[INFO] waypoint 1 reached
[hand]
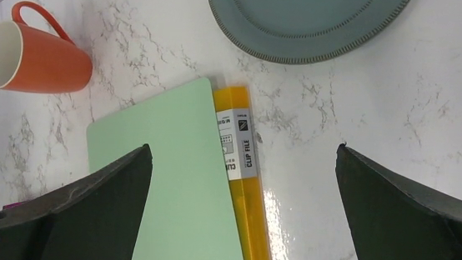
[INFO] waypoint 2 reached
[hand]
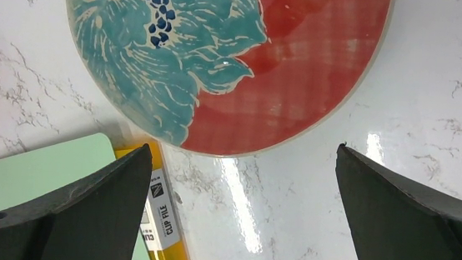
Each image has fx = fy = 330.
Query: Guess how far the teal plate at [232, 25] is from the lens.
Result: Roughly 21.5 cm
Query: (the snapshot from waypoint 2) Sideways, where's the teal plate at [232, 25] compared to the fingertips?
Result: 0.7 cm to the left
